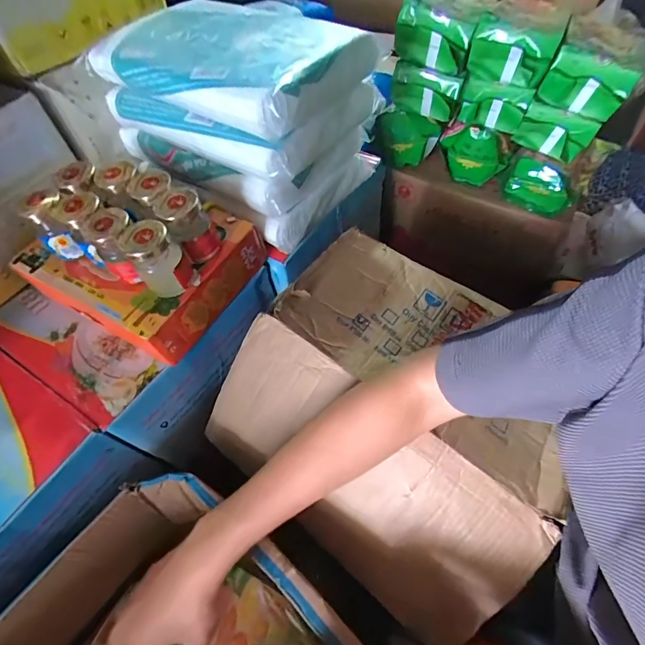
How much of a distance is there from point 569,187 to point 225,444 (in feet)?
2.209

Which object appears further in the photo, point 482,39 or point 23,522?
point 482,39

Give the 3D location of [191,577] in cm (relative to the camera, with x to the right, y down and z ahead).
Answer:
(-11.8, 23.0, 34.9)

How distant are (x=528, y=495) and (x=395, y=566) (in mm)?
172

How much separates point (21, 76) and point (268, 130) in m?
0.321

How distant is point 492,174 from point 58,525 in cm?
81.3

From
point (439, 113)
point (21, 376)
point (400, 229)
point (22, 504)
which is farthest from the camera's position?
point (400, 229)

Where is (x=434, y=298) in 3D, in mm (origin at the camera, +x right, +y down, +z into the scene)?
(146, -31, 492)

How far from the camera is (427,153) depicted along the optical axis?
2.344ft

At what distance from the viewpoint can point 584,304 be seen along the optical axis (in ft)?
0.761

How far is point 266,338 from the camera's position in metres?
0.462

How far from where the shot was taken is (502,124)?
2.027 feet

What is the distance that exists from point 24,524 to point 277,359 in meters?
0.308

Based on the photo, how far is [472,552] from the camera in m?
0.388

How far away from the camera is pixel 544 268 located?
31.25 inches

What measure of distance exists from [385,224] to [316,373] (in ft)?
1.695

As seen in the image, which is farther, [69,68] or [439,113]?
[439,113]

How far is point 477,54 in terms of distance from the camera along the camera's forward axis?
53.7 centimetres

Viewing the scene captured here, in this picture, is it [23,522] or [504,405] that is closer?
[504,405]

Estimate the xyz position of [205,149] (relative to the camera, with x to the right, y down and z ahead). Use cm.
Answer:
(-13.8, -20.6, 47.7)

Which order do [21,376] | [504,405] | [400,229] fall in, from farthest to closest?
[400,229] → [21,376] → [504,405]

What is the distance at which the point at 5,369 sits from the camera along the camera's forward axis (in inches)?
19.57

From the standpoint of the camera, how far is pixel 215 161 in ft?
1.609
